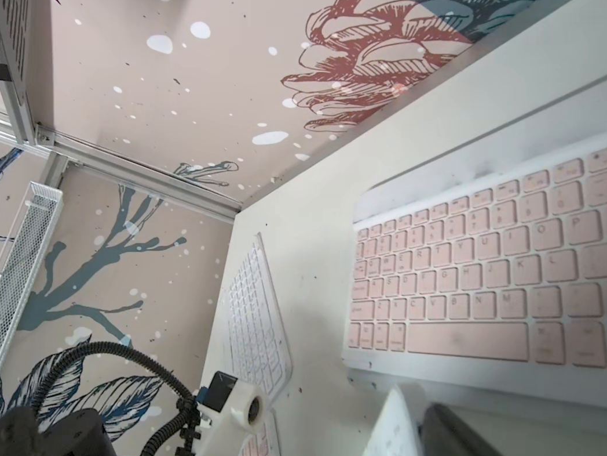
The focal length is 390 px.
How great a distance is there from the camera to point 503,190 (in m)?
0.27

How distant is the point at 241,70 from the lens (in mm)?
456

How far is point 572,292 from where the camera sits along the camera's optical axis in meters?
0.22

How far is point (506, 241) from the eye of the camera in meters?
0.26

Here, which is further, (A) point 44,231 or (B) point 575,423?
(A) point 44,231

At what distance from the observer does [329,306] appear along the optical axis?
1.358 feet

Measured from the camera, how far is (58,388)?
2.022ft

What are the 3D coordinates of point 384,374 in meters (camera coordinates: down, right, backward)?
(0.102, 0.057, -0.323)

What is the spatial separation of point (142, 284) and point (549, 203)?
2.150 feet

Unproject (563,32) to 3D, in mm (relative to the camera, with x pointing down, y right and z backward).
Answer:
(-118, 162, -282)

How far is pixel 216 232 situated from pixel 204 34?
17.96 inches

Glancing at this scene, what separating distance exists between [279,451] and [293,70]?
0.38 meters

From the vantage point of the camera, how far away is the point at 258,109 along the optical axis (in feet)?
1.71

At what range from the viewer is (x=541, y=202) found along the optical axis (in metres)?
0.25

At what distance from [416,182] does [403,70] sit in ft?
0.46

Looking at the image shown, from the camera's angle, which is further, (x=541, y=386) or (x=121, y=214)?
(x=121, y=214)

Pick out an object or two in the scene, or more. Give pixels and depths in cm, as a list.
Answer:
- back pink keypad (551, 251): 23.8 cm

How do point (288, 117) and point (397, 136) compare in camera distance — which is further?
point (288, 117)
